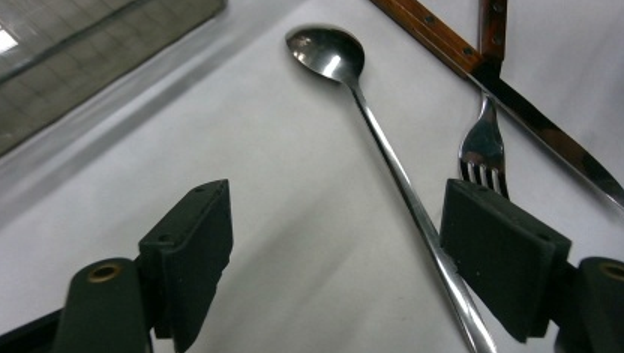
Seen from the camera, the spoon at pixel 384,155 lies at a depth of 156 mm.
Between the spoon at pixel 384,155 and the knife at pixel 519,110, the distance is 78 mm.
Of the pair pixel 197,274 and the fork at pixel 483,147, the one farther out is the fork at pixel 483,147.
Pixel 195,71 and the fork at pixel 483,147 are 148 mm apart.
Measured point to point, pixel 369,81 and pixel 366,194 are 63 mm apart.
